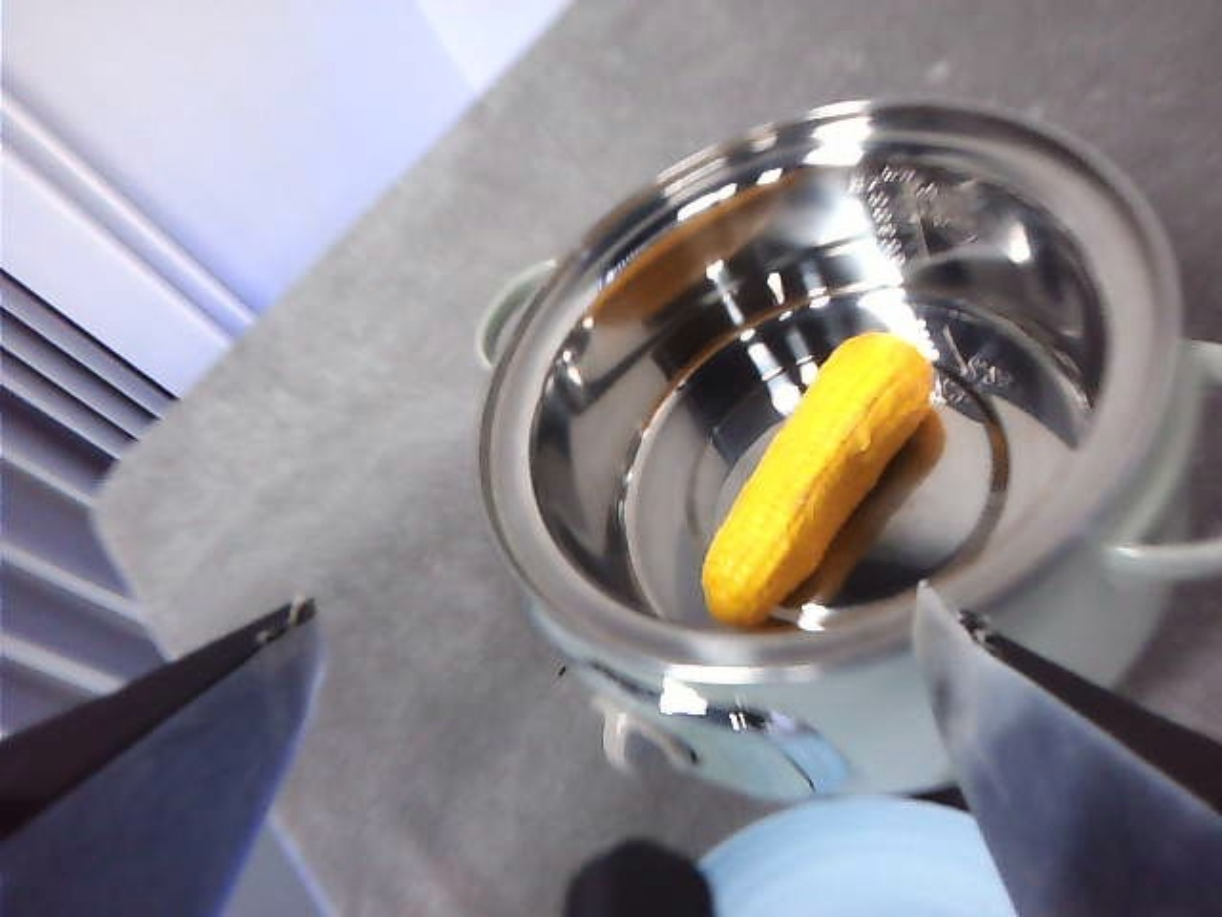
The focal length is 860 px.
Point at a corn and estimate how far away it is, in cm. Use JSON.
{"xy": [863, 405], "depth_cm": 32.7}
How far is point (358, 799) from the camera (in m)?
0.437
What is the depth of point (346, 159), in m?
1.420
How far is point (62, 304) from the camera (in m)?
1.278
